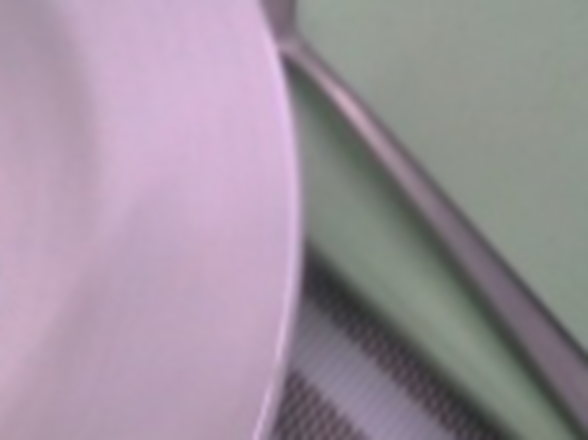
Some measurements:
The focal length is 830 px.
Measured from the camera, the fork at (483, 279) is 6.2 in away.
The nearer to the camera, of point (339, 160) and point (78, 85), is point (78, 85).
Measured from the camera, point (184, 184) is 5.0 in away.
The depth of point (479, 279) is 6.2 in.
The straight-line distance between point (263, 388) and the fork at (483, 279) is 2.4 in.
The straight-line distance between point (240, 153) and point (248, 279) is 0.8 in.
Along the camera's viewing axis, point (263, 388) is 4.5 in out.
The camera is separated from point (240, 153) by 5.1 in.
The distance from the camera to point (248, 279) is 4.8 in.
